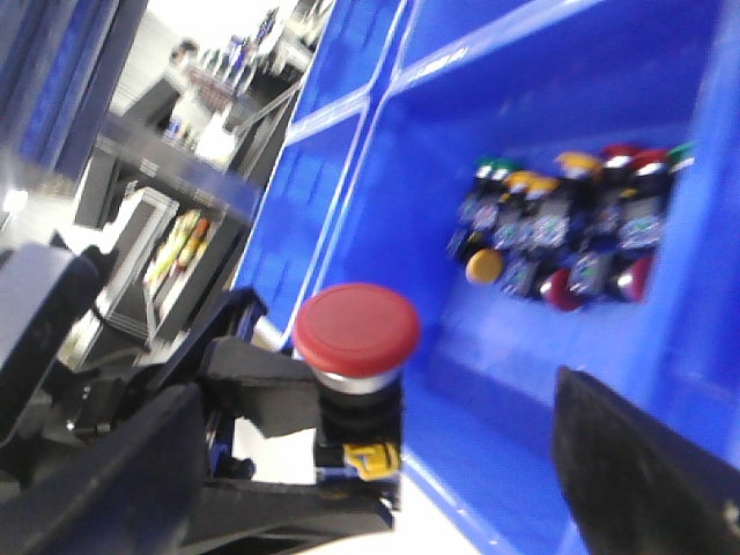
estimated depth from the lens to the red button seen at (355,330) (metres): 0.16
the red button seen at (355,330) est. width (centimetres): 4
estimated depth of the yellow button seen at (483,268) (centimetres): 60
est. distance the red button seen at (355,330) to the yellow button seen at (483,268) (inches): 18
